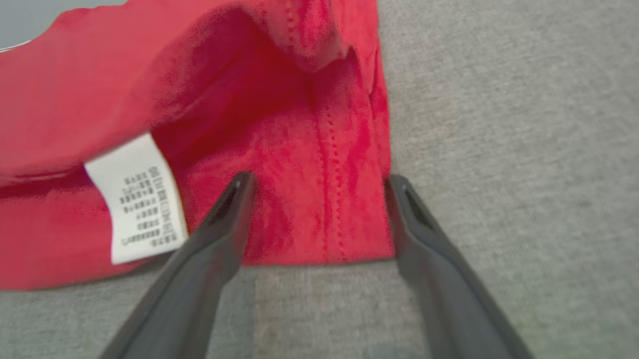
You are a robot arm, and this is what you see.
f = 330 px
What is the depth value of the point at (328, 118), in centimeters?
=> The camera is 11.5 cm from the point at (328, 118).
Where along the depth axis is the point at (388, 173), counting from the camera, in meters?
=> It's roughly 0.102 m from the lens.
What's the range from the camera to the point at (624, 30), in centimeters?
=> Approximately 10.7 cm.
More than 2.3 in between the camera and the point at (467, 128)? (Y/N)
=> Y
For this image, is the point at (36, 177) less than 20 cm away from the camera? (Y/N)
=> Y
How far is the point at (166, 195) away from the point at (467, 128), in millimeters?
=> About 93 mm apart.
